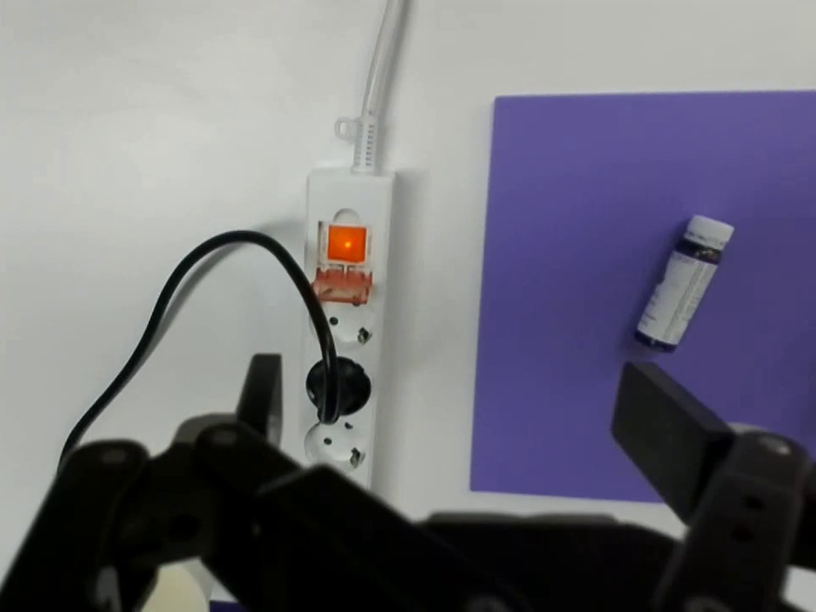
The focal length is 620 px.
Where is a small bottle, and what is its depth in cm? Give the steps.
Position in the image: (677, 293)
Edge pixels: (651, 345), (714, 219)
Size in pixels = sqrt((714 - 651)^2 + (345 - 219)^2) = 141 px
True size: about 7.8 cm
Depth = focal length * true size / size in pixels = 620 * 7.8 / 141 = 34.3 cm
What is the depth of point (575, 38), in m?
0.342
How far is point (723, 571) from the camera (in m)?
0.076
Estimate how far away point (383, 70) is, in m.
0.342
